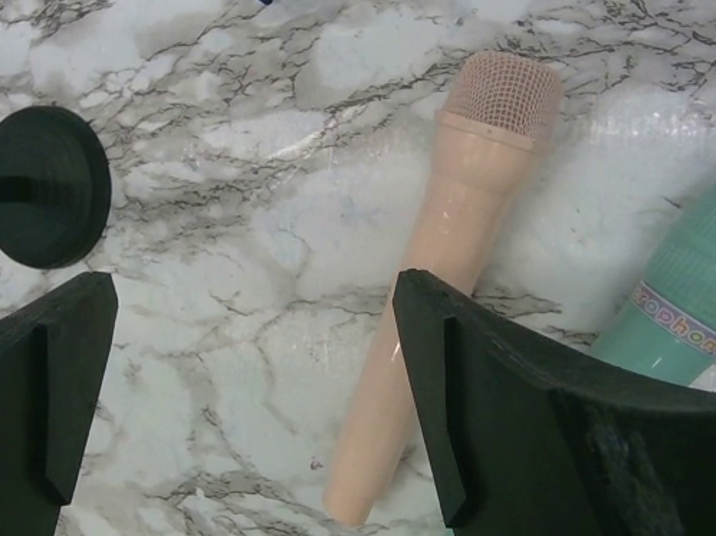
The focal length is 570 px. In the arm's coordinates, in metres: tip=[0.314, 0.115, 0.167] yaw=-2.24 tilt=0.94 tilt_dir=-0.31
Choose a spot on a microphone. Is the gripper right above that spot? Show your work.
Microphone: pixel (498, 115)
Going straight down, the gripper lands at: (395, 243)
Gap right in the picture ≈ 0.053 m
Gap up in the picture ≈ 0.055 m
Picture right, in the arm's axes = (cos(yaw), sin(yaw)) = (cos(-2.24), sin(-2.24)) = (-0.620, -0.784)
Picture up, in the arm's axes = (-sin(yaw), cos(yaw)) = (0.784, -0.620)
Move = gap right × picture right + gap up × picture up = 0.053 × (-0.620, -0.784) + 0.055 × (0.784, -0.620) = (0.010, -0.076) m
Target = tip + move = (0.314, 0.115) + (0.010, -0.076) = (0.324, 0.039) m
Distance to move = √(0.010² + (-0.076)²) = 0.077 m
Lined up (within 0.02 m)? 0.077 ≥ 0.02, so no
